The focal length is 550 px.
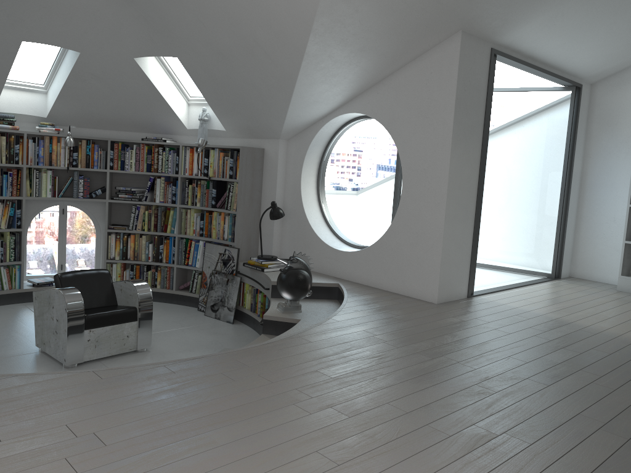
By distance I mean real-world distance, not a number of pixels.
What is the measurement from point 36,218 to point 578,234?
29007 mm

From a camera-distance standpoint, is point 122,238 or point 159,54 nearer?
point 159,54

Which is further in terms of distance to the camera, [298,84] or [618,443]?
[298,84]

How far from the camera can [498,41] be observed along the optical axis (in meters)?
5.16

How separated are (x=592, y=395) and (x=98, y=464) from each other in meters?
2.57

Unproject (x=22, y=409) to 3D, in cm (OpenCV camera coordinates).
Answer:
(-130, 84, 242)

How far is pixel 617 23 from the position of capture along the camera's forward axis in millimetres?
5315

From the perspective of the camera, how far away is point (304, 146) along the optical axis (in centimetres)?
628

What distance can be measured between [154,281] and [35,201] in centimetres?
178

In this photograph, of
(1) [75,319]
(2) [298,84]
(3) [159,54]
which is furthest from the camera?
(3) [159,54]

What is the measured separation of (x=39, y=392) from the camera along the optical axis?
2.59 m

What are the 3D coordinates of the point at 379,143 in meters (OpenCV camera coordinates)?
(4.12, -4.94, 35.32)

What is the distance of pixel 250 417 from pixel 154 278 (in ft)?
16.2

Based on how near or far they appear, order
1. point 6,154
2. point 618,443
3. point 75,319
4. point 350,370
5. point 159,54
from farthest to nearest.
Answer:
point 6,154
point 159,54
point 75,319
point 350,370
point 618,443

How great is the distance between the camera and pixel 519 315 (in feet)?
15.8

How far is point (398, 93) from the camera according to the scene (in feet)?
17.4

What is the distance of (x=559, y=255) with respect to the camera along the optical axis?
6.83 m

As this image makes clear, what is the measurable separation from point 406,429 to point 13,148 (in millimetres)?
5773

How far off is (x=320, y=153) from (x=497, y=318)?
283 cm

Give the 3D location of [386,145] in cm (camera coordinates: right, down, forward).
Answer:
(460, -486, 3531)

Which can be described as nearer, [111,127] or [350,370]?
[350,370]

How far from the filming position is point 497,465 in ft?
7.27

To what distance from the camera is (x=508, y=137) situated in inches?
1082
